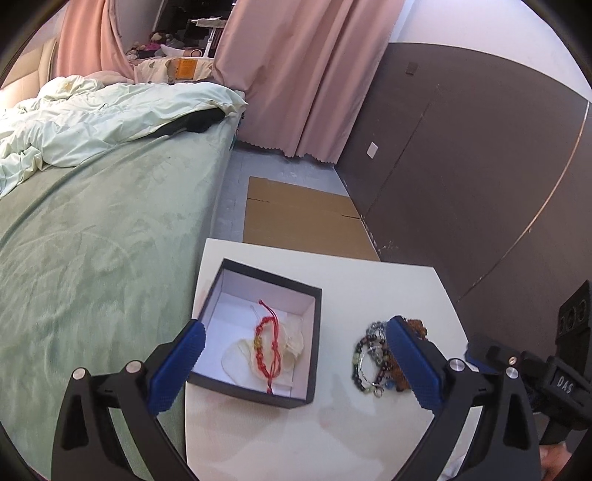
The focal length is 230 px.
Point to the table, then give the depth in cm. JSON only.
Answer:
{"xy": [370, 281], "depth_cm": 35.1}

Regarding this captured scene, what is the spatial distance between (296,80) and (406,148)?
84.8 centimetres

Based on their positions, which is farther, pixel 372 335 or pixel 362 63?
pixel 362 63

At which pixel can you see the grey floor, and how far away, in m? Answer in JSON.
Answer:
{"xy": [236, 184], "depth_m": 1.235}

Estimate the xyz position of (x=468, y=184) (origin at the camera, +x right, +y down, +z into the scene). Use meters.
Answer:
(0.649, -0.259, 0.648)

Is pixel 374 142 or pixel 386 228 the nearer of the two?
pixel 386 228

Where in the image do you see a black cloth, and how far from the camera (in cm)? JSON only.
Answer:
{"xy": [195, 122], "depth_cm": 54.9}

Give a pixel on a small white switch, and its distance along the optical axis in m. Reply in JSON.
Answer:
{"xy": [372, 148], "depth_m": 1.288}

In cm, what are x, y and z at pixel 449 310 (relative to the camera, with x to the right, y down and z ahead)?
(29.7, 11.1, 35.7)

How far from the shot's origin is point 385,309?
31.9cm

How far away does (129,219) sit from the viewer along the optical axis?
0.281 metres

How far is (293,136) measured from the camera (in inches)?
57.81

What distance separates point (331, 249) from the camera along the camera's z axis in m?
1.092

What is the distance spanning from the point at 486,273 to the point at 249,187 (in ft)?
4.021

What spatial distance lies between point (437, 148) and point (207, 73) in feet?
4.840

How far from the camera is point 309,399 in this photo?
15.3cm

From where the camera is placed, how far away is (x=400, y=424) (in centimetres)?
19.7

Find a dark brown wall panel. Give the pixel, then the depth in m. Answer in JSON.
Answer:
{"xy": [462, 166], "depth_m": 0.668}

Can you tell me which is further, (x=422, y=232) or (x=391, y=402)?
(x=422, y=232)

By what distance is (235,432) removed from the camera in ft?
0.515

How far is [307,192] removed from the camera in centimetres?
139.2

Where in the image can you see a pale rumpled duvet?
[92, 110]

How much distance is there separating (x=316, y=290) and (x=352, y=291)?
0.113 m
